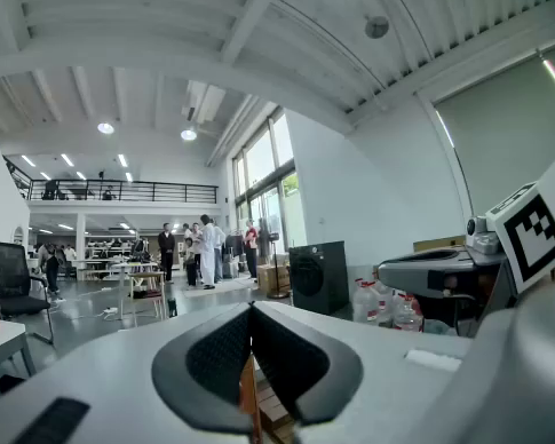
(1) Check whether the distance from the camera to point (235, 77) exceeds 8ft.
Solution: No
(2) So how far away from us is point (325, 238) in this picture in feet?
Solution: 9.2
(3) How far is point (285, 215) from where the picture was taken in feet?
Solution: 13.4
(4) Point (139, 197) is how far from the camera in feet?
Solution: 16.5
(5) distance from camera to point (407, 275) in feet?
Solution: 0.5
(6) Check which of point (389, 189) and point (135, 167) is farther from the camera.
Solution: point (135, 167)
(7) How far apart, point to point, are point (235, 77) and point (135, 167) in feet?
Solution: 20.2
